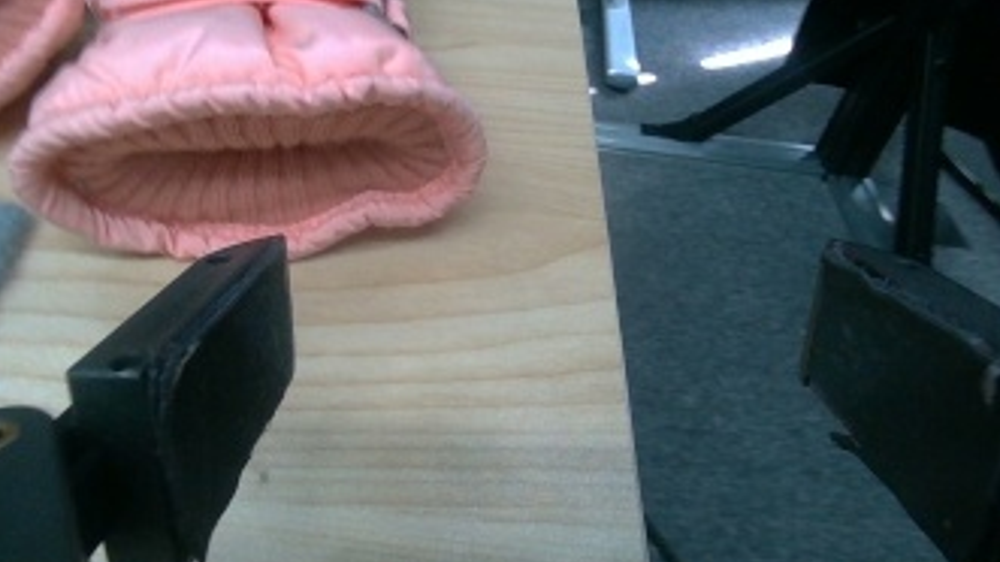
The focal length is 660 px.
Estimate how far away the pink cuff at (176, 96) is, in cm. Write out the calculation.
True size ≈ 8.0 cm
Endpoints: (20, 139), (405, 35)
Size in the image = √((405 - 20)² + (139 - 35)²) = 399 px
Distance = focal length × true size / size in the image = 660 × 8.0 / 399 = 13.2 cm
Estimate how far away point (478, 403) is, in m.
0.14
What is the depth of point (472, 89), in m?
0.23
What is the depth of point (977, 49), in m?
1.06
